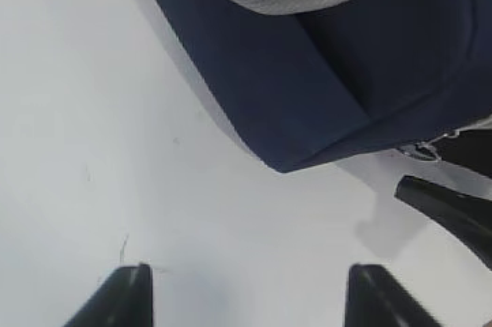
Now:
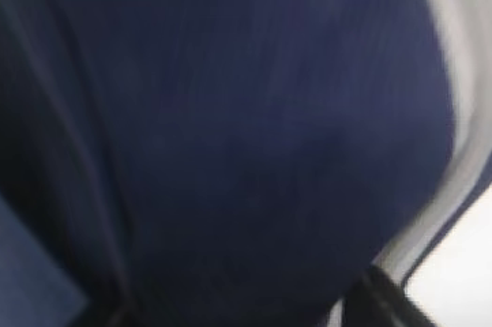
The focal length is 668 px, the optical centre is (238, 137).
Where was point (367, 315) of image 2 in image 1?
on the gripper
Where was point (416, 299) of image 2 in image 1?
[459, 259]
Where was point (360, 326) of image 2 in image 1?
on the gripper
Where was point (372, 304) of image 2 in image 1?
on the gripper
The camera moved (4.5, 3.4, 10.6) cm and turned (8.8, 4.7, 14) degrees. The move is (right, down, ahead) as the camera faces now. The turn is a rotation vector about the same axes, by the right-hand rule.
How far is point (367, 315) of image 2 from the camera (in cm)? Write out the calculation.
In image 1: it moves with the camera, so can't triangulate
Depth by eye ~ 10.1 cm
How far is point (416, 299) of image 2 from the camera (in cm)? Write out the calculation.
In image 1: (459, 259)
Lens distortion: small
Without the rotation = (459, 259) rotated by (-8.8, -4.7, -14) degrees = (442, 311)
Disparity in x = 442 - 416 = 26 px
Pixels from centre = 442 - 238 = 204 px
Depth = (focal length * move right - pixels from centre * move ahead) / disparity = (668 * 4.5 - 204 * 10.6) / 26 = (3006 - 2162.4) / 26 = 843.6 / 26 = 32.4 cm
